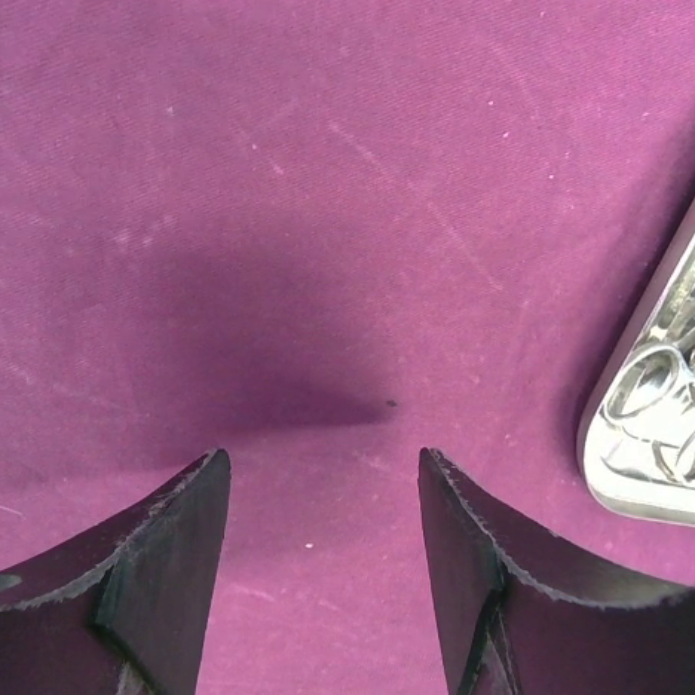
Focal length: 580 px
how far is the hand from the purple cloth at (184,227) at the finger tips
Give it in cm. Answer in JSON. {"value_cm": 6.5}
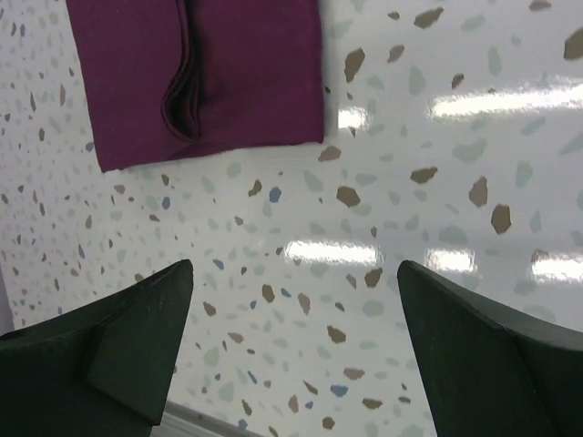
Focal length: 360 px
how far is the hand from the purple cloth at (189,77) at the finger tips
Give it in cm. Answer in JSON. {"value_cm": 23.4}
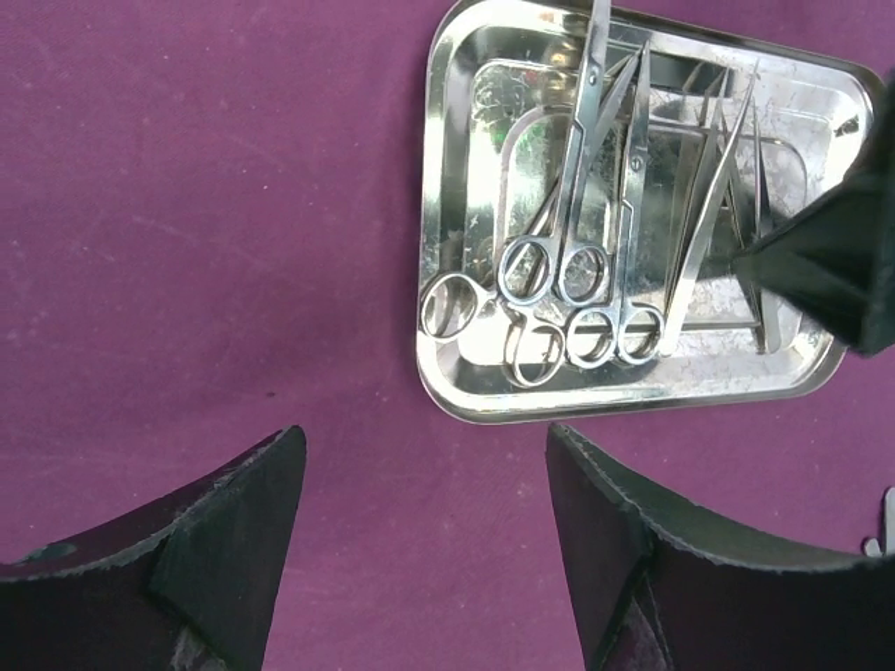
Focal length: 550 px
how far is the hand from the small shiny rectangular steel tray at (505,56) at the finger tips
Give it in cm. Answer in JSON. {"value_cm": 14.6}
